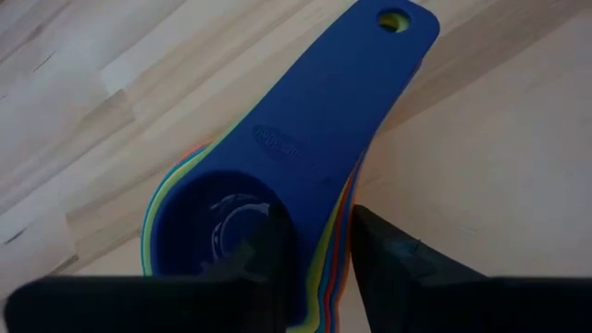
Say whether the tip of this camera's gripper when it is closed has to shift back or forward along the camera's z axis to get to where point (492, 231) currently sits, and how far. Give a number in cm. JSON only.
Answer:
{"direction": "forward", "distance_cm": 2.8}

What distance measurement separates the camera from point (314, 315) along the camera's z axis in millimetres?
93

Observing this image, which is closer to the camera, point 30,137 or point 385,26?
point 385,26

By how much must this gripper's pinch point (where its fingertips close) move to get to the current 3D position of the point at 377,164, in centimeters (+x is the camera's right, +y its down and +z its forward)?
(3.1, -2.2, 4.4)

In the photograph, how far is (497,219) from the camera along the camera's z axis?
137 millimetres

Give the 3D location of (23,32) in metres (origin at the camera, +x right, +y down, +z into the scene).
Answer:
(-0.218, -0.109, 0.236)

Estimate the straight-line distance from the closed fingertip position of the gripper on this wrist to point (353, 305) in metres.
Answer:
0.07

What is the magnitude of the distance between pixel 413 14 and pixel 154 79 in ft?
0.54

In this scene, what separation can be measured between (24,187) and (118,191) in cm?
8.9

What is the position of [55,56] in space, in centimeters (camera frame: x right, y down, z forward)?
(-18.4, -8.6, 22.5)

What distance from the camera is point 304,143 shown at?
0.308 ft

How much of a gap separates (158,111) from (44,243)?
5.09 inches

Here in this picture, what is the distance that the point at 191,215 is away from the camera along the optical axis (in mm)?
108

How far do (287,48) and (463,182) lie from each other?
11.8 centimetres

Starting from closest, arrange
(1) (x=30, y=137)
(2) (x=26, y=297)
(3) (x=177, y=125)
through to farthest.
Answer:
(2) (x=26, y=297)
(3) (x=177, y=125)
(1) (x=30, y=137)

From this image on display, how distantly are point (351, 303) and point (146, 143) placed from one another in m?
0.16

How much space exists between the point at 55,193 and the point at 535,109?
297 millimetres

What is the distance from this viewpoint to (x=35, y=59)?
0.755ft

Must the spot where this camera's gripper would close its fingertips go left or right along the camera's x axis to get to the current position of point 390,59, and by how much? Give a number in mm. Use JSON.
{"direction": "right", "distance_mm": 20}

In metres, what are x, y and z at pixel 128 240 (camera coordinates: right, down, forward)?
(-0.110, 0.046, 0.193)

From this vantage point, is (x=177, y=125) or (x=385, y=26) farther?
(x=177, y=125)

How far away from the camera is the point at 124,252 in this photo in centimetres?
19.3

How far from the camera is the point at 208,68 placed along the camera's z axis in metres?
0.19

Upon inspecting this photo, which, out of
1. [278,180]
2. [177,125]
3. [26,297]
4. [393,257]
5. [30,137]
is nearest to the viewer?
[26,297]

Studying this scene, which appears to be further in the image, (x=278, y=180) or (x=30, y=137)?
(x=30, y=137)

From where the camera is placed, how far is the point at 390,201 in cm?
15.1

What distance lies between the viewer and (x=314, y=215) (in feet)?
0.30
